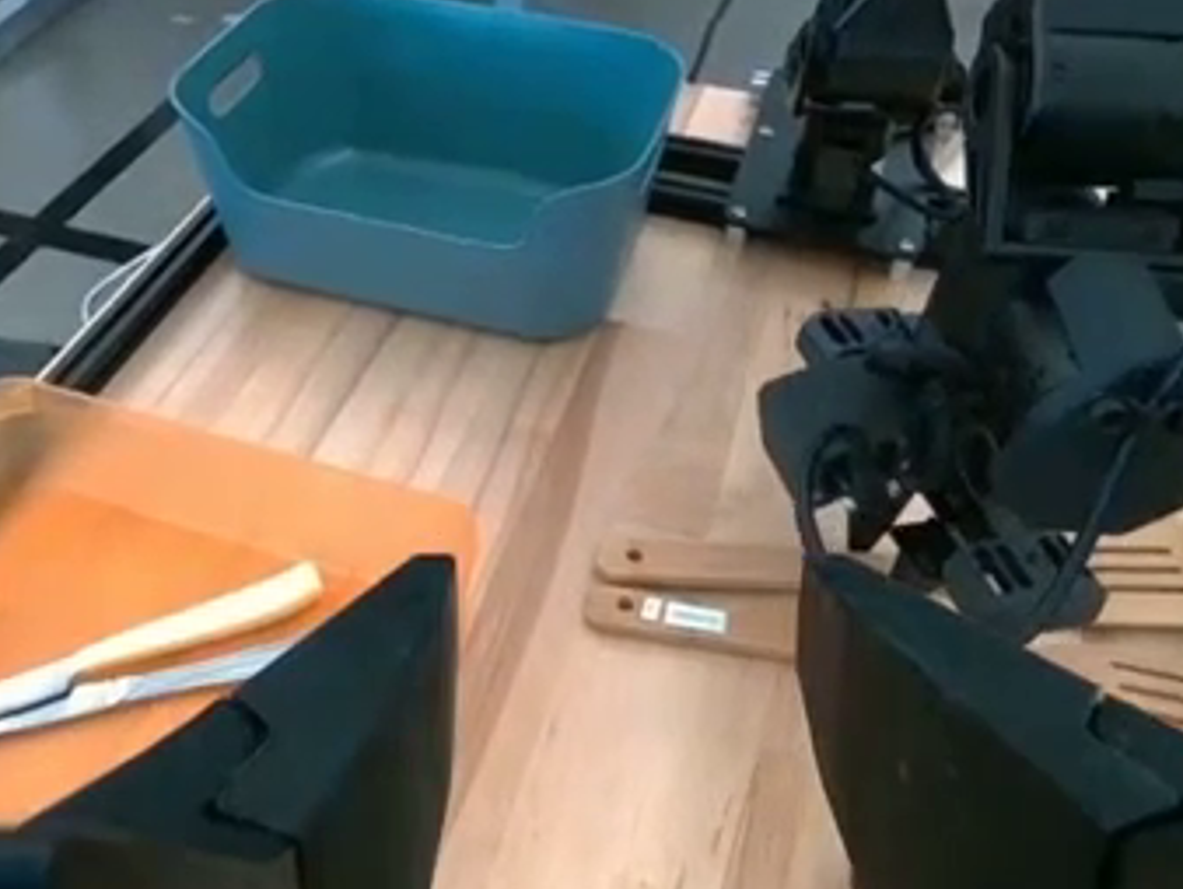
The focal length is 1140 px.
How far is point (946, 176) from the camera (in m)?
0.762
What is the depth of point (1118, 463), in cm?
35.7
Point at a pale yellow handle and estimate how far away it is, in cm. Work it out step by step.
Location: (246, 610)
Opposite edges: (72, 673), (321, 580)
Span in pixels = √((321 - 72)² + (673 - 580)²) = 266 px
Real span ≈ 11.3 cm
Distance from the camera = focal length × real span / span in pixels = 1140 × 11.3 / 266 = 48.4 cm
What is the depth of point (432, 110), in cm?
76.5
